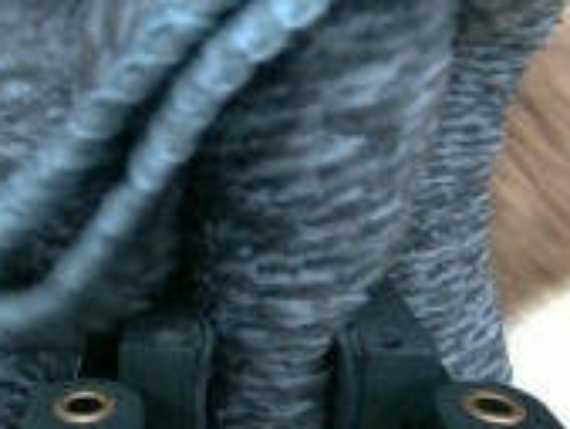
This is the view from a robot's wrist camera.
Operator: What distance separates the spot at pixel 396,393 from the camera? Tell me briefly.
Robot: Maybe 7.8 centimeters.
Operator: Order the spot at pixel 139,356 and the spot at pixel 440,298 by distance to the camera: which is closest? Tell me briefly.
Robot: Closer: the spot at pixel 139,356
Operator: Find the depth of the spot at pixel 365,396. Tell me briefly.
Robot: Close to 7.7 centimeters.
